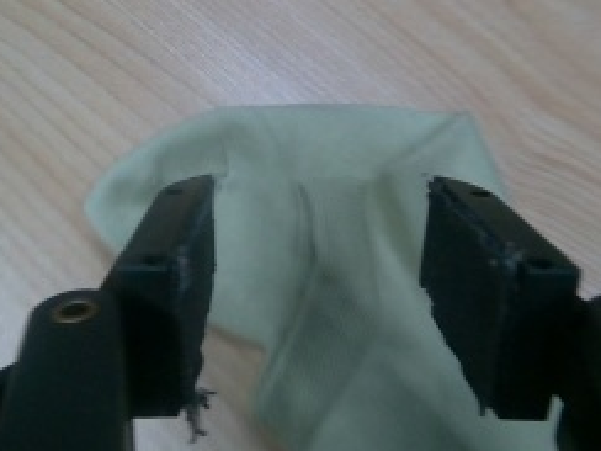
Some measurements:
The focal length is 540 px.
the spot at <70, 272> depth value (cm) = 14.5
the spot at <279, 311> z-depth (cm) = 14.0
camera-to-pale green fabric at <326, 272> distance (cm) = 14.0
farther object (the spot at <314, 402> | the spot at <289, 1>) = spot at <289, 1>
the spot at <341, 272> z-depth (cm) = 14.0
